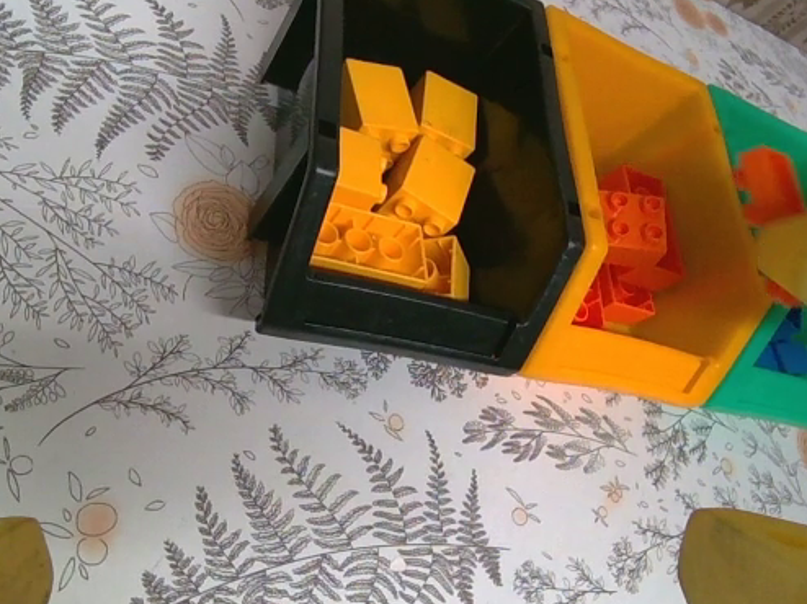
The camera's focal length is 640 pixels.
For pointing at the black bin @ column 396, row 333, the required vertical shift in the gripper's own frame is down.
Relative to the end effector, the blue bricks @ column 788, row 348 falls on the right.
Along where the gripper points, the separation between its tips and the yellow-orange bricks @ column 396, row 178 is 8.9 inches.
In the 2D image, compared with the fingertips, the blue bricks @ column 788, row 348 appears higher.
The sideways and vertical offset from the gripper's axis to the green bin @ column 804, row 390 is 9.9 inches to the right and 4.9 inches down.
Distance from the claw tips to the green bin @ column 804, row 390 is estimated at 14.3 inches.
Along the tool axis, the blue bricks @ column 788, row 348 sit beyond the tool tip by 10.3 inches.
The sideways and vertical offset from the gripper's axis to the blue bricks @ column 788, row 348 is 10.2 inches to the right and 4.5 inches down.
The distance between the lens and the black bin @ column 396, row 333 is 10.0 inches.
